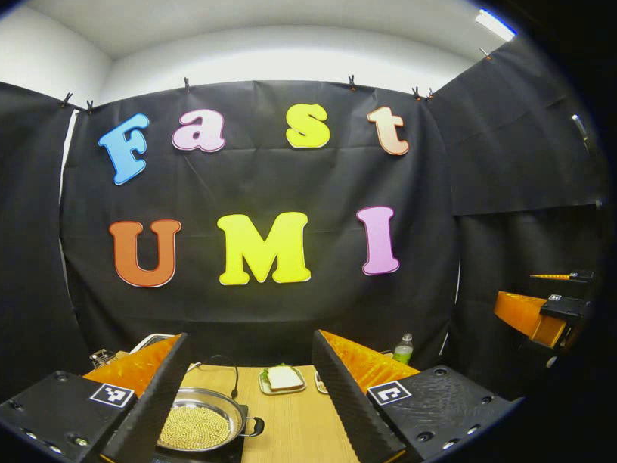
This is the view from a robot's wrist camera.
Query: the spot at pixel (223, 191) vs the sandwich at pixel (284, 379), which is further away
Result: spot at pixel (223, 191)
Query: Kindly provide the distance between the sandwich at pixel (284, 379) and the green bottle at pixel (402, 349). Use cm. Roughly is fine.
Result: 36
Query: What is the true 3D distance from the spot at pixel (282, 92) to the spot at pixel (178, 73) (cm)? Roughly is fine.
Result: 80
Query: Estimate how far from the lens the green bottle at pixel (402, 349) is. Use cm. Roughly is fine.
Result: 58
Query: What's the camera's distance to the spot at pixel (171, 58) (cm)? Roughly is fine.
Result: 101
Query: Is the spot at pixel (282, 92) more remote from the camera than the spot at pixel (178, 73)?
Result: no
